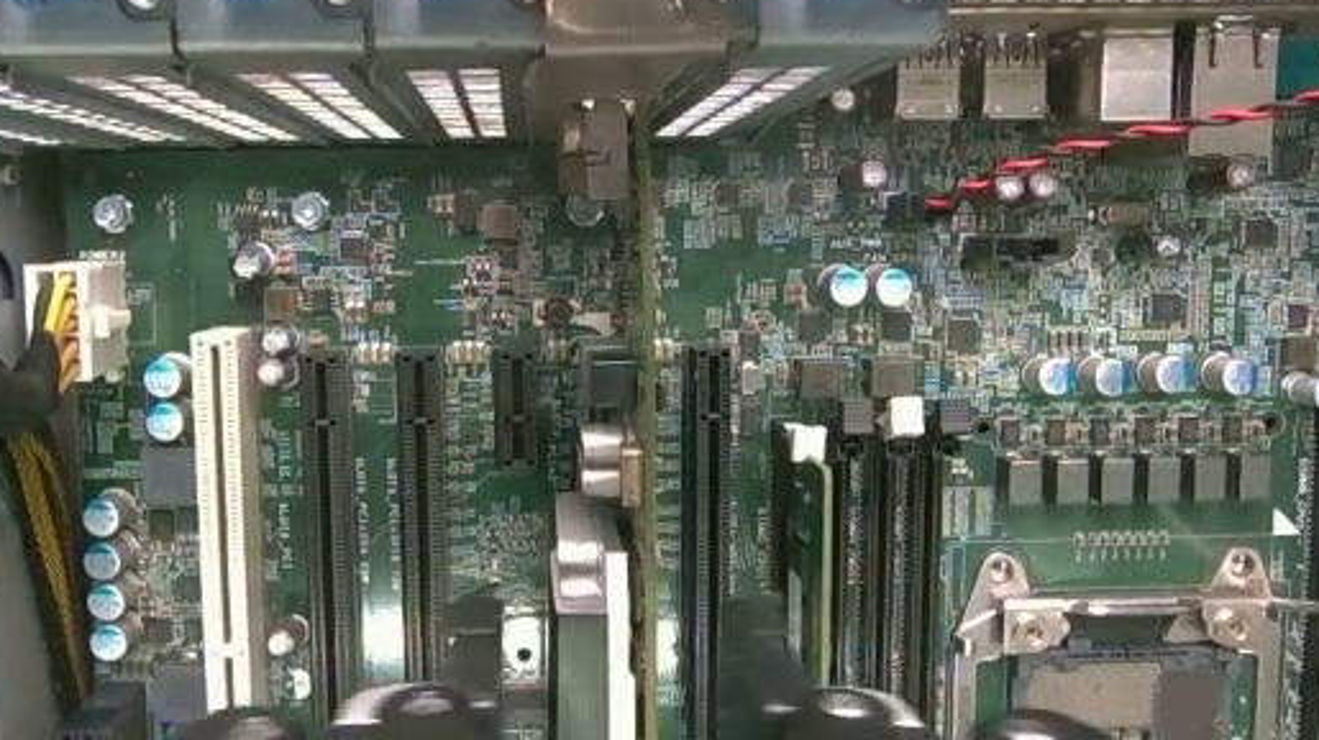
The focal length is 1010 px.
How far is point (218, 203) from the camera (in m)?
0.214
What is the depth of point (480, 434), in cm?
22.0
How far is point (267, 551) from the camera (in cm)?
22.0
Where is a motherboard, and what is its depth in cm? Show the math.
Location: (956, 387)
Endpoints: (86, 527), (1311, 467)
Span in the image = sqrt((1311 - 86)^2 + (527 - 467)^2) = 1226 px
Real span: about 27.2 cm
Depth = focal length * real span / span in the image = 1010 * 27.2 / 1226 = 22.4 cm
